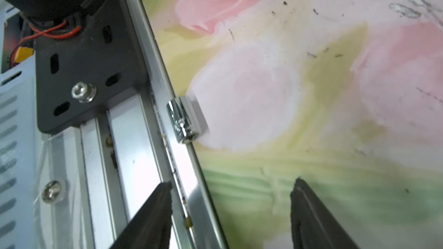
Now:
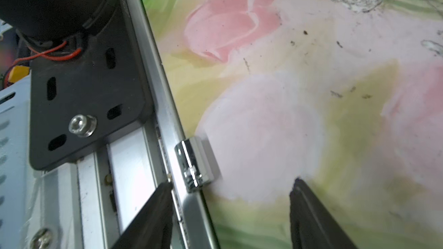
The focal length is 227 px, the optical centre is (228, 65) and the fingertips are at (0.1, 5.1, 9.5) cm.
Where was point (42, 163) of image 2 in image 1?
[49, 126]
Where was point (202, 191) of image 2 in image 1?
[191, 144]
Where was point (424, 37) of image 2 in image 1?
[392, 1]
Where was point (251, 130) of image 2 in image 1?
[236, 90]
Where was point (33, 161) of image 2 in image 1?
[41, 126]
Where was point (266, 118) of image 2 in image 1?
[249, 80]
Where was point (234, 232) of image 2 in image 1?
[220, 175]
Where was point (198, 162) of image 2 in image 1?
[187, 117]
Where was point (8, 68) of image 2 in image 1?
[13, 50]
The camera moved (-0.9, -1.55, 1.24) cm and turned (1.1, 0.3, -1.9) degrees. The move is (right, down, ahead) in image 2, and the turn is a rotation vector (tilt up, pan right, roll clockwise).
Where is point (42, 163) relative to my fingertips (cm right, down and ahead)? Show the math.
In image 1: (49, 126)
Lens distortion: small
Corrected for the turn = (49, 126) rotated by (-1.1, -0.3, 1.9) degrees = (44, 125)
Shift in y = 125 - 163 = -38 px
Pixels from centre = 125 - 65 = 60 px
Depth = (focal length * move down - pixels from centre * move ahead) / shift = (227 * (-1.55) - 60 * 1.24) / (-38) = (-351.85 - 74.4) / (-38) = -426.25 / (-38) = 11.2 cm
Right of the camera ~ -9.2 cm
Down from the camera ~ 4.5 cm
From the fingertips = (right, down, depth) - fingertips = (-9.2, 4.5, 11.2) - (0.1, 5.1, 9.5) = (-9.3, -0.6, 1.7) cm
Is that point where the fingertips would close? no
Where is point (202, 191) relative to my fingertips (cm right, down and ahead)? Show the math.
In image 1: (191, 144)
Lens distortion: small
Corrected for the turn = (191, 144) rotated by (-1.1, -0.3, 1.9) degrees = (187, 148)
Shift in y = 148 - 191 = -43 px
Pixels from centre = 148 - 65 = 83 px
Depth = (focal length * move down - pixels from centre * move ahead) / shift = (227 * (-1.55) - 83 * 1.24) / (-43) = (-351.85 - 102.92) / (-43) = -454.77 / (-43) = 10.6 cm
Right of the camera ~ -1.2 cm
Down from the camera ~ 5.5 cm
From the fingertips = (right, down, depth) - fingertips = (-1.2, 5.5, 10.6) - (0.1, 5.1, 9.5) = (-1.3, 0.4, 1.1) cm
Is that point where the fingertips would close? maybe
